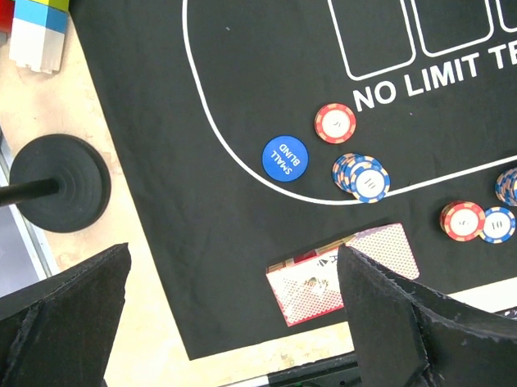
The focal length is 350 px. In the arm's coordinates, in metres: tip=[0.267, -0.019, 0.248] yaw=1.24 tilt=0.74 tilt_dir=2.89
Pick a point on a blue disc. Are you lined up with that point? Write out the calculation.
Blue disc: at (286, 155)
Spot straight below the gripper: (258, 192)
Gap right in the image ≈ 0.030 m
Gap up in the image ≈ 0.040 m
Image right, in the arm's axes = (cos(yaw), sin(yaw)) = (cos(1.24), sin(1.24)) = (0.325, 0.946)
Image up, in the arm's axes = (-sin(yaw), cos(yaw)) = (-0.946, 0.325)
Move = gap right × image right + gap up × image up = 0.030 × (0.325, 0.946) + 0.040 × (-0.946, 0.325) = (-0.028, 0.041) m
Target = tip + move = (0.267, -0.019) + (-0.028, 0.041) = (0.239, 0.022) m
Distance to move = √((-0.028)² + 0.041²) = 0.050 m
Lined up (within 0.02 m)? 0.050 ≥ 0.02, so no
